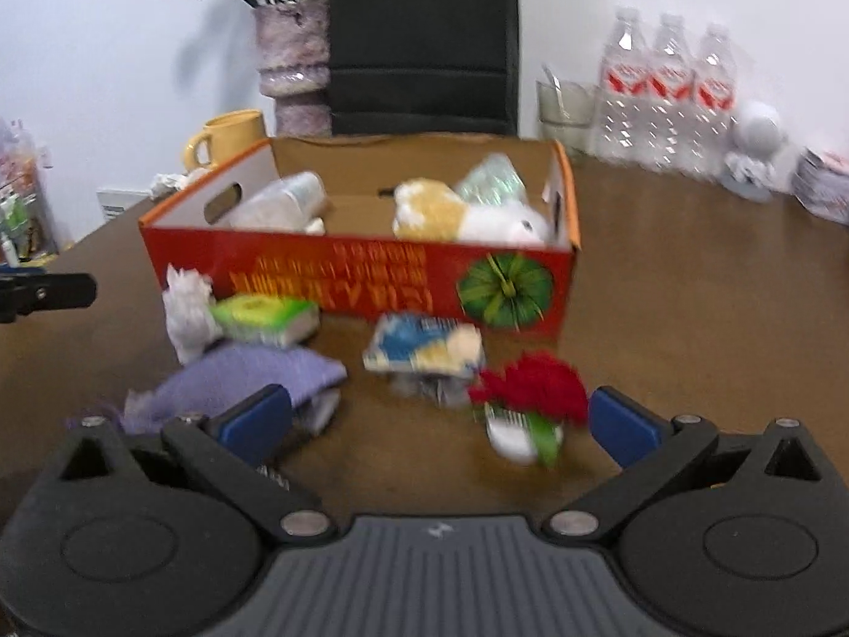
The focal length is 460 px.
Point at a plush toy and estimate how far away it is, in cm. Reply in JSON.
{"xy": [432, 213], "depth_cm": 33.8}
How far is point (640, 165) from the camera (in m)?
0.604
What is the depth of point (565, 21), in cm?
56.0
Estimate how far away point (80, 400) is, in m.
0.245
